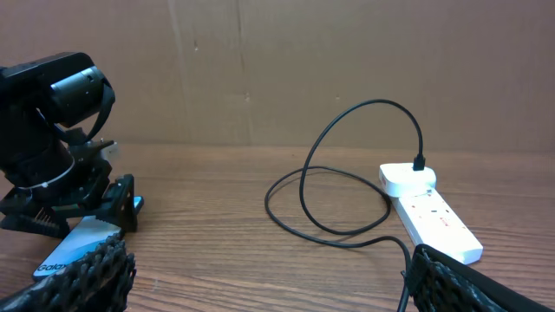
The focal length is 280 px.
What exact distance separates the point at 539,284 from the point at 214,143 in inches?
23.19

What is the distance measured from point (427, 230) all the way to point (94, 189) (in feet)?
1.283

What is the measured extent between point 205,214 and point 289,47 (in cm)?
35.4

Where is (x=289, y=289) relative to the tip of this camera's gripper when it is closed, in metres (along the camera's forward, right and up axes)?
(0.202, 0.015, -0.108)

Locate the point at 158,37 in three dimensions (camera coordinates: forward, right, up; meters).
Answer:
(0.592, -0.247, 0.247)

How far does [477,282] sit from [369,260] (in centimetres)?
28.2

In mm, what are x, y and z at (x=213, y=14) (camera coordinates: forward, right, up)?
(552, -121, 277)

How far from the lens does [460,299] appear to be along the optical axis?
72 millimetres

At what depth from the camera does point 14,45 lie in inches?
26.27

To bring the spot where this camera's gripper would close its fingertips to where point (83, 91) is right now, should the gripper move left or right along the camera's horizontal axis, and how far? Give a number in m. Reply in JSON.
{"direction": "left", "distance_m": 0.200}

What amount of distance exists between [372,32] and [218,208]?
1.362 ft

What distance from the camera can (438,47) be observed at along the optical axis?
50.6 centimetres

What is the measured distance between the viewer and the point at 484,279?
0.068 m

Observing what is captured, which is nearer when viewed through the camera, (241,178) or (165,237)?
(165,237)

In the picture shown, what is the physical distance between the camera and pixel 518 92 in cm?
51.4

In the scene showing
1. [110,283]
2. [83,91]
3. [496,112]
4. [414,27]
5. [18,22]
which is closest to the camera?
[110,283]

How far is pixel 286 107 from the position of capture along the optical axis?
1.986 feet

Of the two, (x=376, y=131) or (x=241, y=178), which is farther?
(x=376, y=131)

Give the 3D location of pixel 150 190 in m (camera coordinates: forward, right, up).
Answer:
(0.496, -0.220, -0.063)

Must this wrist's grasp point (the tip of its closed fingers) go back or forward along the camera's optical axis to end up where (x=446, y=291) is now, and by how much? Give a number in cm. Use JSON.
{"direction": "back", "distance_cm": 1.7}

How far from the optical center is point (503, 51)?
49.1 centimetres

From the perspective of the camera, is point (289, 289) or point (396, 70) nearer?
point (289, 289)

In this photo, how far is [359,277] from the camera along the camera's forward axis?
30.5cm

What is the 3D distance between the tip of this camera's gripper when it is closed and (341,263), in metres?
0.259

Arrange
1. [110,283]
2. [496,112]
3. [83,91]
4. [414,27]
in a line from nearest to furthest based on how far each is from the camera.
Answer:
[110,283] → [83,91] → [414,27] → [496,112]

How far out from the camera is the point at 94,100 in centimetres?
30.2

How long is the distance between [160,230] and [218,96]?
33.0cm
